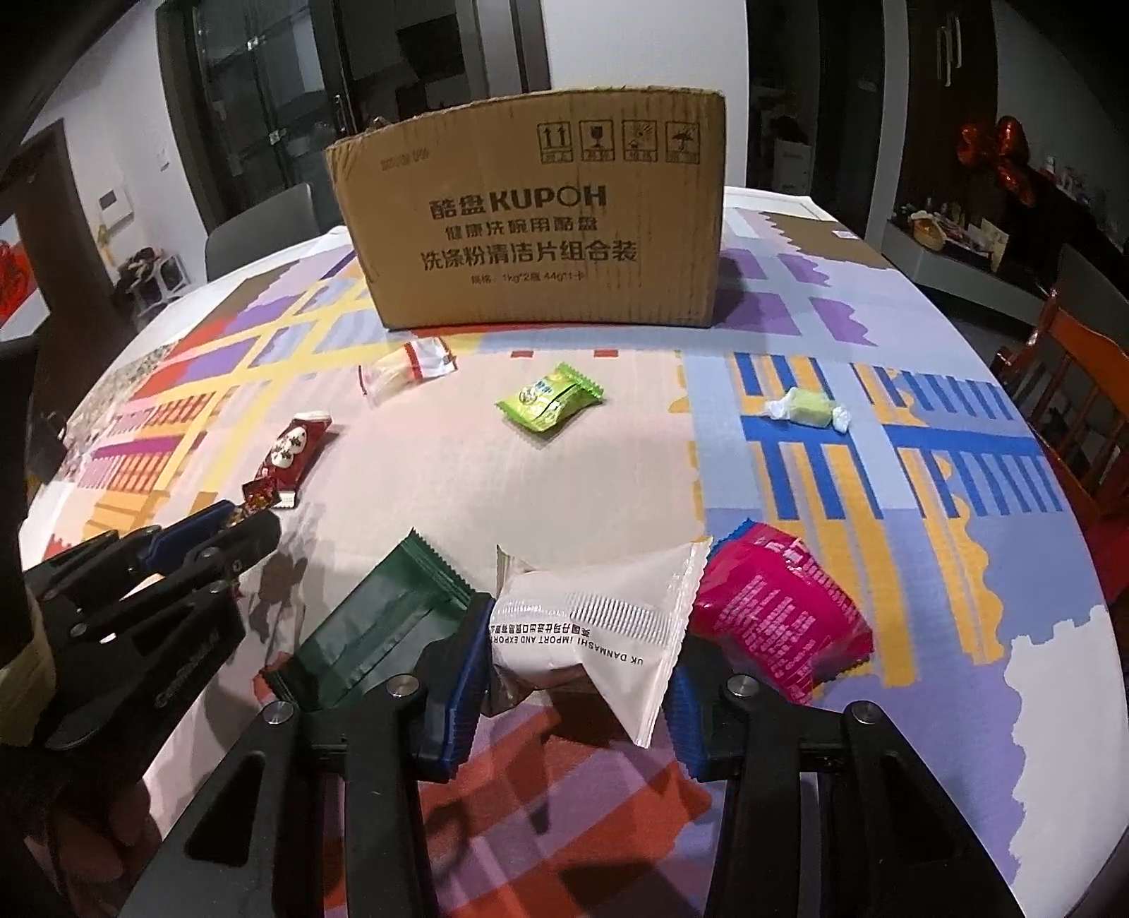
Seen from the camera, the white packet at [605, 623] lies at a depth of 8.7 centimeters.
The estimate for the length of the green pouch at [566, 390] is 4.3 centimeters.
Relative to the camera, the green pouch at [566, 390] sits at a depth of 20.9 centimeters.
